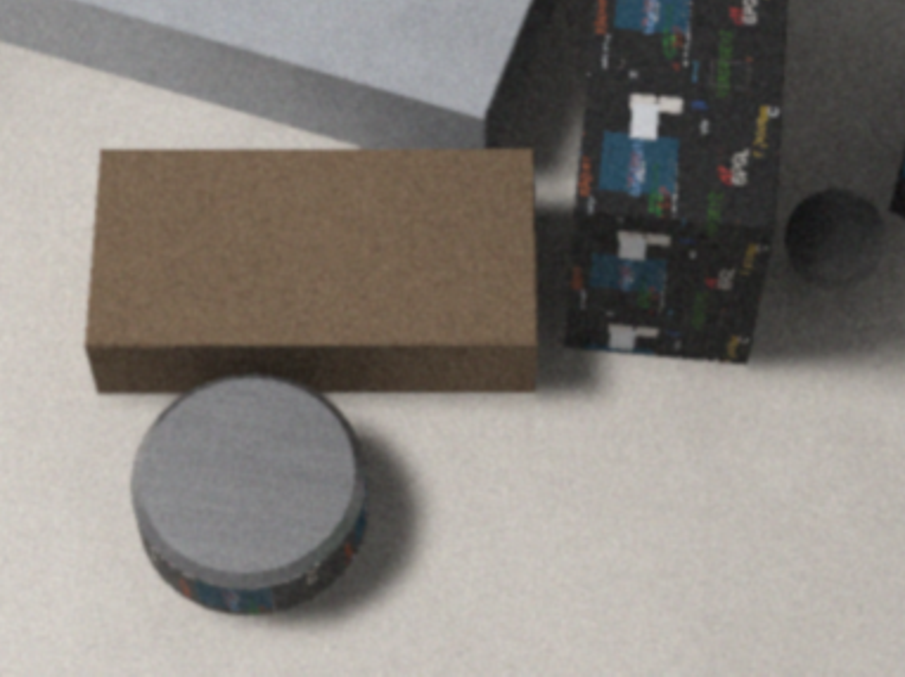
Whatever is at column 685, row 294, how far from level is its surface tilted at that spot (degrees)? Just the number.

90

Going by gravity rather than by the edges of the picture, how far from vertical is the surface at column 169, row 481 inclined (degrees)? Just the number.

90

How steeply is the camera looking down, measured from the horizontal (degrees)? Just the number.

62

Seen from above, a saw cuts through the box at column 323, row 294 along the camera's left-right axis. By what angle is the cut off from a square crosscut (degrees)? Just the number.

90

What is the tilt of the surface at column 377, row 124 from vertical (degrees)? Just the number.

0

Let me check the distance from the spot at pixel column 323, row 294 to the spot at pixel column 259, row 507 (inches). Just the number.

3

